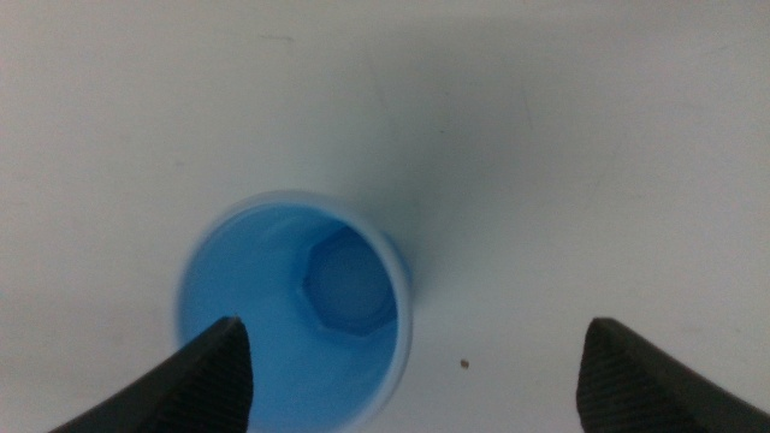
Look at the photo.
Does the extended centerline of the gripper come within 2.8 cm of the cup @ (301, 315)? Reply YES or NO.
NO
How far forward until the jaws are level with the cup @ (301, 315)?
The cup @ (301, 315) lies ahead of the gripper tips, along the gripper axis, by 0.097 m.
